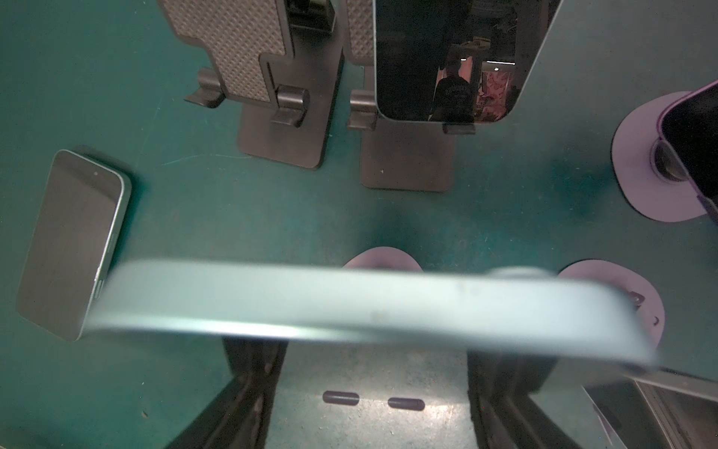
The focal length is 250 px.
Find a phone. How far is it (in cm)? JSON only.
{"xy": [457, 50], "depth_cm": 10.9}
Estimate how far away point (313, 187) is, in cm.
20.3
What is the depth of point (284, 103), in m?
0.15
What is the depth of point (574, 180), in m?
0.19
